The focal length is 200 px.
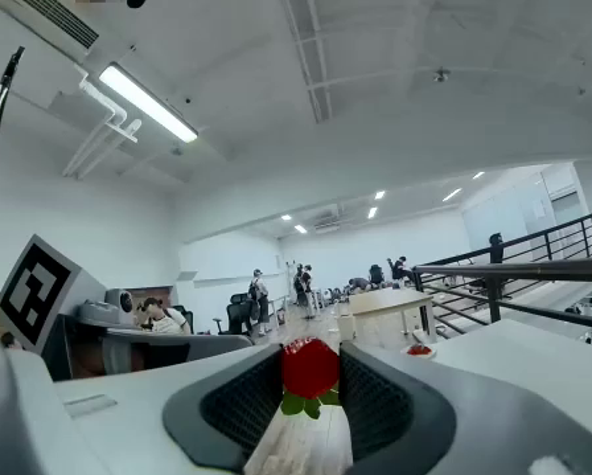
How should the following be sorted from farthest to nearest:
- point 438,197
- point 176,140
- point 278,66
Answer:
point 438,197
point 176,140
point 278,66

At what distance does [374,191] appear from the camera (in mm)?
2634

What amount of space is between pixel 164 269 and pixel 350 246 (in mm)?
4506

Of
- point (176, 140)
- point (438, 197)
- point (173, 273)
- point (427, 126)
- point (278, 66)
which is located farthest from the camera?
point (438, 197)

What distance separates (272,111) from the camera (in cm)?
257.9

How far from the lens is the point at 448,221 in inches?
191.08

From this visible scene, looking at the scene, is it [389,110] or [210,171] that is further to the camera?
[210,171]

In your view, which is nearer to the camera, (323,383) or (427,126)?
(323,383)

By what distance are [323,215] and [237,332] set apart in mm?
3649

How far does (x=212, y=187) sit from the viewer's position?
3.258m

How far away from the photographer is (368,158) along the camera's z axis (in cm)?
264.8

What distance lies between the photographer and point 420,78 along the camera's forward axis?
7.247ft

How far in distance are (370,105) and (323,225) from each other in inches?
132.15

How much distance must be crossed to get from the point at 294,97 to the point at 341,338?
3741mm

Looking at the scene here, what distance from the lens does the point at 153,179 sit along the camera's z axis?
3044 millimetres

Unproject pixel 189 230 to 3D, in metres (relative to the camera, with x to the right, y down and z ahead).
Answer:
(-1.863, -0.125, 3.295)

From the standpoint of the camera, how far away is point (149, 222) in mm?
2930

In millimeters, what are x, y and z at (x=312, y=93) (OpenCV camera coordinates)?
(183, -1868, 2261)

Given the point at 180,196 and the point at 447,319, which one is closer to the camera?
the point at 447,319

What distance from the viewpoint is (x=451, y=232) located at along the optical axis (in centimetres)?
480.7

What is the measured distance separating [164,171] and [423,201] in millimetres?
6220

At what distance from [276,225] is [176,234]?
2784mm

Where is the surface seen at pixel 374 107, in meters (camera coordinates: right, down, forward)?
(1.178, -2.027, 2.639)
